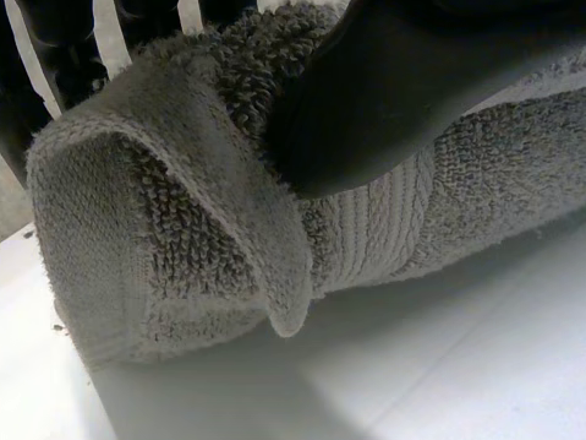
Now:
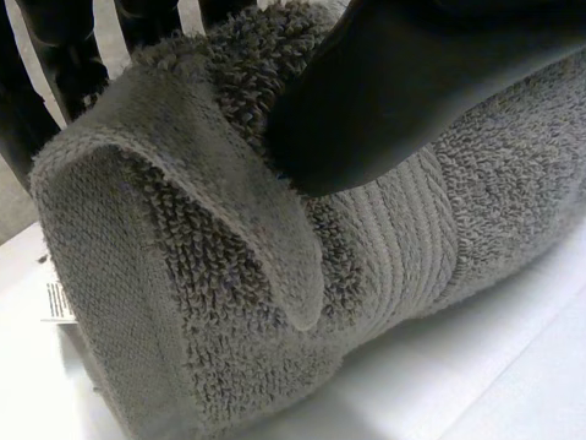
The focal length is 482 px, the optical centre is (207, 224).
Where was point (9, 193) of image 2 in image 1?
[12, 189]
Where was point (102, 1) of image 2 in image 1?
[103, 5]
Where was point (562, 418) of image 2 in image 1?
[484, 395]
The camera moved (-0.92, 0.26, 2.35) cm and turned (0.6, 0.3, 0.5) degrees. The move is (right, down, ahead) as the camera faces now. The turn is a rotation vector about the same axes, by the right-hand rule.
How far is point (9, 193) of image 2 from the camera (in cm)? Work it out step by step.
Match in image 1: (12, 189)
Lens distortion: small
With the camera's turn undone = (12, 189) rotated by (-0.6, -0.3, -0.5) degrees = (9, 196)
Parallax in y = 196 − 193 = 3 px, too small to triangulate
Estimated depth ≈ 59.1 cm
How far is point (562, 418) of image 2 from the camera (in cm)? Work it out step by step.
Match in image 1: (484, 395)
Lens distortion: small
With the camera's turn undone = (484, 395) rotated by (-0.6, -0.3, -0.5) degrees = (483, 398)
Parallax in x = 483 − 562 = -79 px
Pixels from centre = 483 − 207 = 276 px
Depth = (focal length × move right − pixels from centre × move ahead) / parallax = (482 × (-0.92) − 276 × 2.35) / (-79) = (-443.44 − 648.6) / (-79) = -1092.04 / (-79) = 13.8 cm
